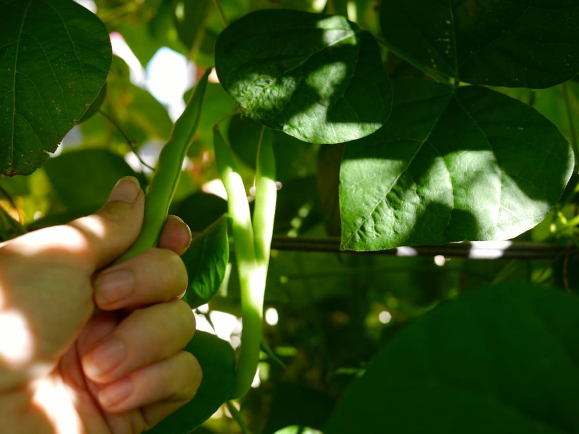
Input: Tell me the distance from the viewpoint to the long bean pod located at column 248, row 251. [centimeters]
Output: 33.1 centimeters
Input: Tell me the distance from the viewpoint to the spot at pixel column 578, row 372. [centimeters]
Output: 22.1 centimeters
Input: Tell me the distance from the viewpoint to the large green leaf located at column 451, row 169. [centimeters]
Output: 31.6 centimeters
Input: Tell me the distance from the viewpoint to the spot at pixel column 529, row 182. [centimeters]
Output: 31.1 centimeters
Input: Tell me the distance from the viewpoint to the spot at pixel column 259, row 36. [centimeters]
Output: 33.4 centimeters
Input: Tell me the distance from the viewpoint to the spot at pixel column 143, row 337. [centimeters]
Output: 28.4 centimeters
